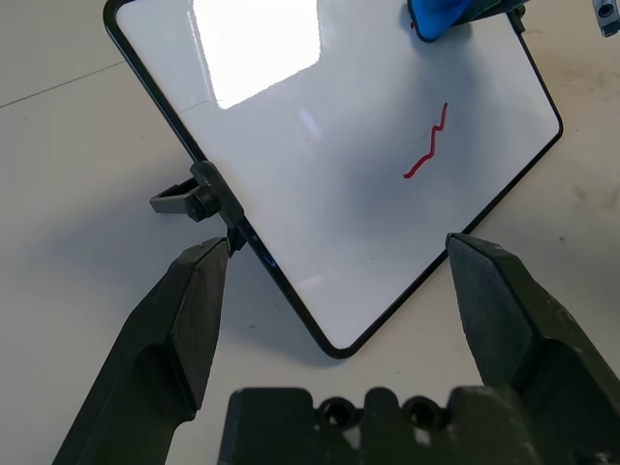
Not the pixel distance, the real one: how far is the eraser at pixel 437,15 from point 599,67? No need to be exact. About 0.12 m, straight-line.
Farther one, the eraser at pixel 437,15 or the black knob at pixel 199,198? The eraser.
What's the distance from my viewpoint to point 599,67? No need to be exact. 0.17 m from the camera.
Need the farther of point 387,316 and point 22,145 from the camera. Point 22,145 is the farther one.
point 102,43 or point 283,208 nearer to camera Point 283,208 is in front.
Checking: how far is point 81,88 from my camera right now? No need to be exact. Close to 0.17 m.
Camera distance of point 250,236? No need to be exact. The camera is 0.08 m from point 250,236.
